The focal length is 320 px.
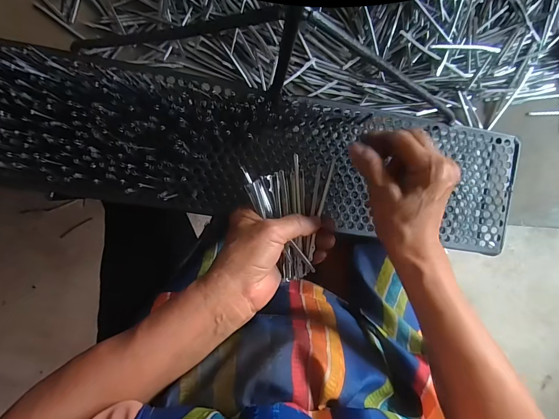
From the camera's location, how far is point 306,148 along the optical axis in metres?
0.36

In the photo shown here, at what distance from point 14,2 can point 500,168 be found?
633mm

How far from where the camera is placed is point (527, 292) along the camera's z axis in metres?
1.03

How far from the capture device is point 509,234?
1.02 m

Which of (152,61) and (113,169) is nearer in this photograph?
(113,169)

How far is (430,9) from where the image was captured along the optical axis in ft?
1.33

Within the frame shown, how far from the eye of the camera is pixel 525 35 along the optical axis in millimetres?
432

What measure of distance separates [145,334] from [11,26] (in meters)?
0.43

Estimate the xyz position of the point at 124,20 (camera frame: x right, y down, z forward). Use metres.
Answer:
(-0.196, -0.238, 0.408)

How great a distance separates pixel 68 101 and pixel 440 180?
1.106 feet

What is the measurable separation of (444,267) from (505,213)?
17.1 cm

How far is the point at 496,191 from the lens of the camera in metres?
0.39

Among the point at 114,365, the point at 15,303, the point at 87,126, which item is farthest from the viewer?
the point at 15,303

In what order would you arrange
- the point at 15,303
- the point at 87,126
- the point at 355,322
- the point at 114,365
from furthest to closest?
the point at 15,303 > the point at 355,322 > the point at 87,126 > the point at 114,365

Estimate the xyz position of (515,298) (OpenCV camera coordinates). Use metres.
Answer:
(0.764, 0.289, 1.028)

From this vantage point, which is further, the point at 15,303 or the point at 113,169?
the point at 15,303

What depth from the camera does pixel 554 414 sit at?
3.479ft

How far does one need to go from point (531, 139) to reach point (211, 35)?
476 mm

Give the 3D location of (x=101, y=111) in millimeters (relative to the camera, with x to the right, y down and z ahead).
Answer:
(-165, -91, 302)

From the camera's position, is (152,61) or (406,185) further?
(152,61)

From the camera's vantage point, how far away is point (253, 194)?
0.30 meters

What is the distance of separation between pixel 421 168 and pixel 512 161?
0.689ft

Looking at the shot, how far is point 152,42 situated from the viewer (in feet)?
1.36
